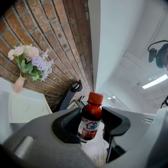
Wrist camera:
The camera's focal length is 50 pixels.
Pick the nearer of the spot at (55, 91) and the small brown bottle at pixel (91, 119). The small brown bottle at pixel (91, 119)
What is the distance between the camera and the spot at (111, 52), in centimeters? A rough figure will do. 53 centimeters
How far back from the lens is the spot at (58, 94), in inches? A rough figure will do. 26 inches
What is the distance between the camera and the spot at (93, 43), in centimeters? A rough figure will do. 37 centimeters
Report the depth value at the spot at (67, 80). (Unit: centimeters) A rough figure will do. 61 centimeters
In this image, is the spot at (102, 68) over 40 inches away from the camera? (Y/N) N
